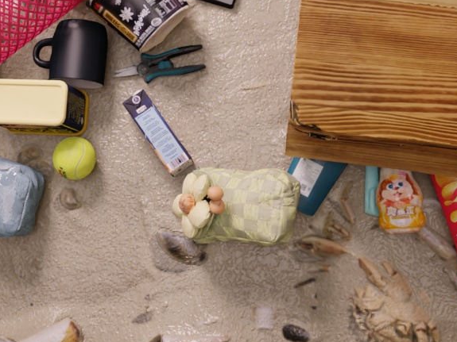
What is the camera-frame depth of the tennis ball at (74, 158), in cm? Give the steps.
Edge pixels: (52, 157), (96, 157)
Physical size parallel to the image plane ≈ 6.7 cm
Size in pixels = 96 - 52 = 44 px
Focal length ≈ 730 px
Depth = focal length · physical size / size in pixels = 730 · 6.7 / 44 = 111.2 cm
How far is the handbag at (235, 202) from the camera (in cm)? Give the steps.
Edge pixels: (171, 204), (297, 207)
Physical size parallel to the image plane ≈ 17.5 cm
Size in pixels = √((297 - 171)² + (207 - 204)²) = 126 px
Depth = focal length · physical size / size in pixels = 730 · 17.5 / 126 = 101.4 cm
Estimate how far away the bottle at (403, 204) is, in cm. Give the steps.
Edge pixels: (400, 169), (400, 233)
Physical size parallel to the image plane ≈ 8.9 cm
Size in pixels = 233 - 169 = 64 px
Depth = focal length · physical size / size in pixels = 730 · 8.9 / 64 = 101.5 cm
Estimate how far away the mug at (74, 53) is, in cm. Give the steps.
Edge pixels: (32, 52), (107, 52)
Physical size parallel to the image plane ≈ 11.7 cm
Size in pixels = 107 - 32 = 75 px
Depth = focal length · physical size / size in pixels = 730 · 11.7 / 75 = 113.9 cm
